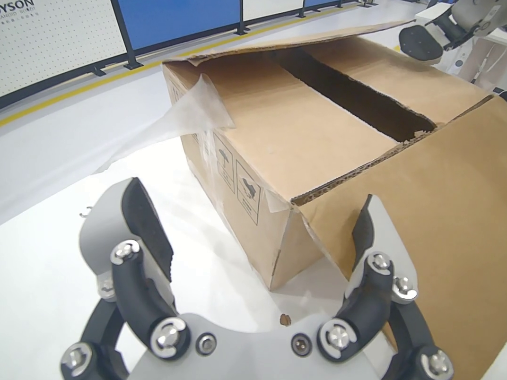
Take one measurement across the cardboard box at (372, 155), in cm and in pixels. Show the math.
True size ~ 31.2 cm
Edges: (271, 288), (437, 71)
Apparent size = sqrt((437 - 271)**2 + (288 - 71)**2) = 273 px
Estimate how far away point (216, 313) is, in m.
0.235
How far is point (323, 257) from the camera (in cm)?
27.6
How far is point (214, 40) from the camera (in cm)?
253.0
